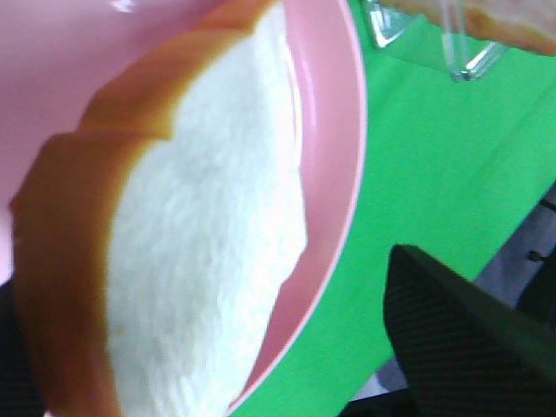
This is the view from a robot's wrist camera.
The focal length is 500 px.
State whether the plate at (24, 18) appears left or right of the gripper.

Left.

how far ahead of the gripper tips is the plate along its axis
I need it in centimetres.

4.2 cm.

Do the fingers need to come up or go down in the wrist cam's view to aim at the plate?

Up.

